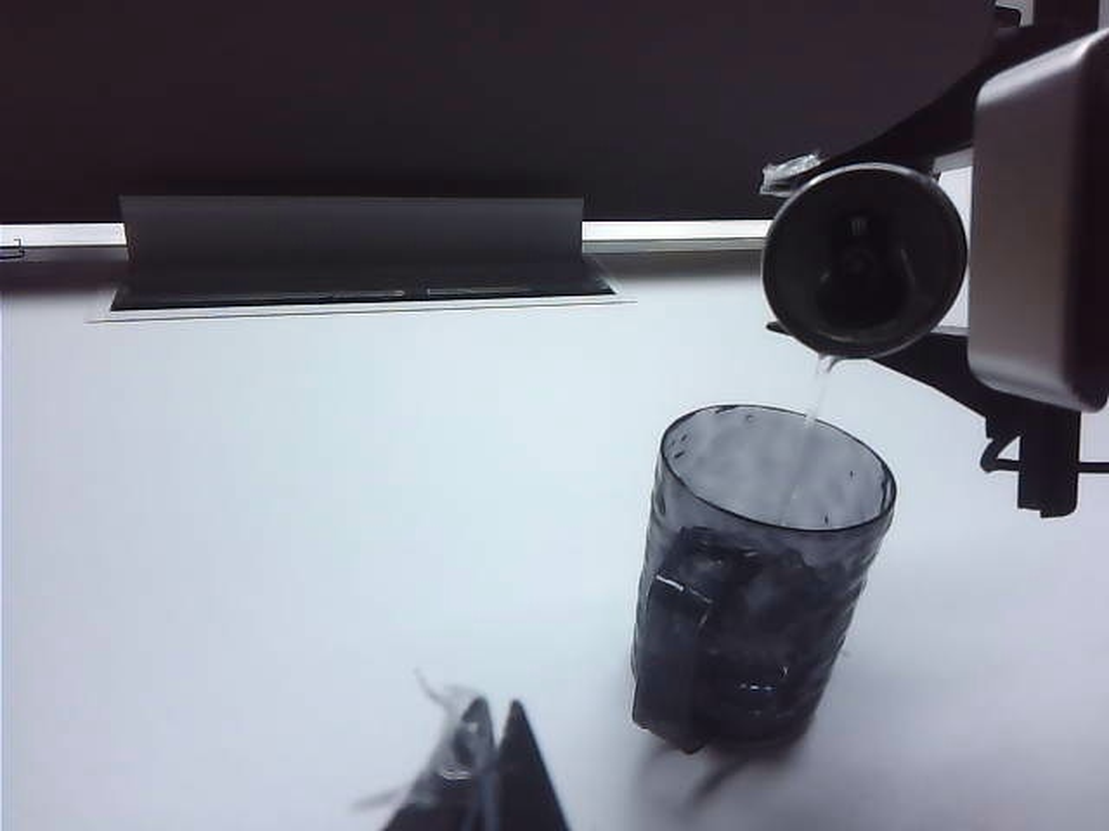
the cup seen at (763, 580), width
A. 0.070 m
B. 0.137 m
A
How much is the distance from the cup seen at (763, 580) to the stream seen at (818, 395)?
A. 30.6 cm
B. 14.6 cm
A
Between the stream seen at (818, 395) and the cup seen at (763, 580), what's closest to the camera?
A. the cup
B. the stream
A
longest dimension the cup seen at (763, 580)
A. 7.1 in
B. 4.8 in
B
